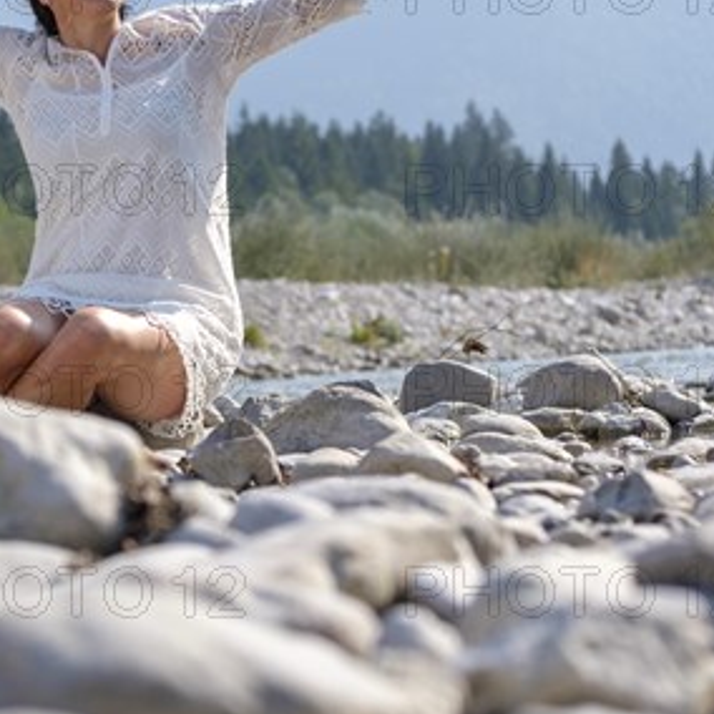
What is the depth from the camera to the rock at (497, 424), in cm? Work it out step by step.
Edges: (460, 426), (538, 429)
Physical size parallel to the image plane ≈ 18.5 cm
Apparent size = √((538 - 460)² + (429 - 426)²) = 78 px
Focal length ≈ 2040 px
Depth = focal length × physical size / apparent size = 2040 × 18.5 / 78 = 483.8 cm
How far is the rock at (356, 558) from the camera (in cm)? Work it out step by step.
Edges: (266, 571), (459, 529)
Physical size parallel to the image plane ≈ 23.3 cm
Apparent size = √((459 - 266)² + (571 - 529)²) = 198 px
Depth = focal length × physical size / apparent size = 2040 × 23.3 / 198 = 240.1 cm
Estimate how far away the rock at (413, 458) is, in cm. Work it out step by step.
Edges: (358, 463), (469, 475)
Physical size parallel to the image plane ≈ 19.2 cm
Apparent size = √((469 - 358)² + (475 - 463)²) = 112 px
Depth = focal length × physical size / apparent size = 2040 × 19.2 / 112 = 349.7 cm
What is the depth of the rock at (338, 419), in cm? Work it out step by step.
Edges: (265, 428), (406, 420)
Physical size parallel to the image plane ≈ 30.3 cm
Apparent size = √((406 - 265)² + (428 - 420)²) = 141 px
Depth = focal length × physical size / apparent size = 2040 × 30.3 / 141 = 438.4 cm
